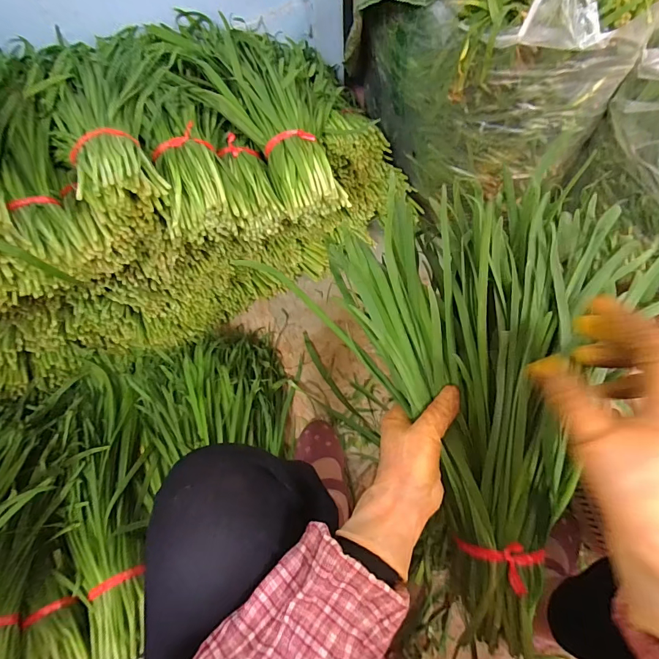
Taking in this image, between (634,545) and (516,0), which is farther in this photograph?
(516,0)

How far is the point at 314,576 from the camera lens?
0.952 feet

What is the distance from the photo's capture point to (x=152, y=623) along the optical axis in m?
0.314

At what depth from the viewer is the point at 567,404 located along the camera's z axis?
257mm

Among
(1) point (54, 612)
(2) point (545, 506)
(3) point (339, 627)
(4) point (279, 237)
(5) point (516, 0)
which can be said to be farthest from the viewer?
(4) point (279, 237)

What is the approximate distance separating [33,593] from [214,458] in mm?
478

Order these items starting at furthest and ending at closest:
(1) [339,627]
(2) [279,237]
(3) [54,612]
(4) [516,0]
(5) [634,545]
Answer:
1. (2) [279,237]
2. (3) [54,612]
3. (4) [516,0]
4. (1) [339,627]
5. (5) [634,545]

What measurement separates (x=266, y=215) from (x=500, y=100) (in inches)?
15.50

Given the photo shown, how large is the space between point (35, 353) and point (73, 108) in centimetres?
38.9

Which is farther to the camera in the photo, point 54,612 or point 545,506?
point 54,612

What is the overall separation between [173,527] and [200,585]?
50mm

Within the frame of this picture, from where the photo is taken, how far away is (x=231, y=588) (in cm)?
30.9

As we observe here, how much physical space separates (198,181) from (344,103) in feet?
1.175

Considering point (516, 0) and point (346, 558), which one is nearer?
point (346, 558)

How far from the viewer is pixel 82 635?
54.5cm

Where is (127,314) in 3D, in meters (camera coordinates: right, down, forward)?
(-0.362, -0.027, 0.688)

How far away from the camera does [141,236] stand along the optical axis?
0.535m

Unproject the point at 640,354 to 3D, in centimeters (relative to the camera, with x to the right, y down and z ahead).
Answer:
(19.7, 1.6, 24.3)

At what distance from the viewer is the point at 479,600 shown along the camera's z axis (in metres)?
0.381

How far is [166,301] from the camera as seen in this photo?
2.390ft

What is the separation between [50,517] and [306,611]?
51.8cm

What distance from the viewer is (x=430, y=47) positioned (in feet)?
1.892

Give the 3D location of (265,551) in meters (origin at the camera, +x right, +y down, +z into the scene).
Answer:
(-0.053, 0.185, 0.321)
